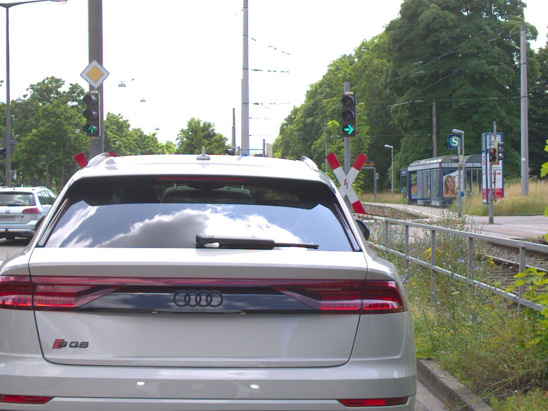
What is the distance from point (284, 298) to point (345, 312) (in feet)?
0.84

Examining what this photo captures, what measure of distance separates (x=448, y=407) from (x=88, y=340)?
412 cm

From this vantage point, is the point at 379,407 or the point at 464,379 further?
the point at 464,379

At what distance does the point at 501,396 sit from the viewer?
7.78 meters

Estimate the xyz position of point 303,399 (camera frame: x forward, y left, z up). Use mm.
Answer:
(4645, -117, -764)

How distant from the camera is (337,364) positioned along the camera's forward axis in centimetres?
473

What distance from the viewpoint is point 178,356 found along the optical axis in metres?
4.71

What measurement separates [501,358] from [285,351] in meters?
3.61

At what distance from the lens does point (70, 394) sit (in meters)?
4.63

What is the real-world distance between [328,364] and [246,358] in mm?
331

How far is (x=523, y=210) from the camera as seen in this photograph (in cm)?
5179

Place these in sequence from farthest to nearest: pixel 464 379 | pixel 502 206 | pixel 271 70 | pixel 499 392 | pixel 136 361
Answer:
pixel 271 70, pixel 502 206, pixel 464 379, pixel 499 392, pixel 136 361

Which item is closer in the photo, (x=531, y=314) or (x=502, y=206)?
(x=531, y=314)

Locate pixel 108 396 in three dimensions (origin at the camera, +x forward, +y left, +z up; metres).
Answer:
(4.59, 0.65, -0.74)

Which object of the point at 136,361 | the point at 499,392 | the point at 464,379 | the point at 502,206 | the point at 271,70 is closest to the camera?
the point at 136,361

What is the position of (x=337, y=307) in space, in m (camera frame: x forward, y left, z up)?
(4.75, -0.26, -0.41)

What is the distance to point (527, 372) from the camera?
25.5 ft

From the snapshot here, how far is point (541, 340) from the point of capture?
8152 mm

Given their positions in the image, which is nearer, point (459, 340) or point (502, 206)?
point (459, 340)

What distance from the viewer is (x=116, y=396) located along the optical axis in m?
4.59

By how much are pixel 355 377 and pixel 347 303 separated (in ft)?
1.09

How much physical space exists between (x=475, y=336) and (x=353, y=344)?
3398mm

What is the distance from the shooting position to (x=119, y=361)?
4661 millimetres
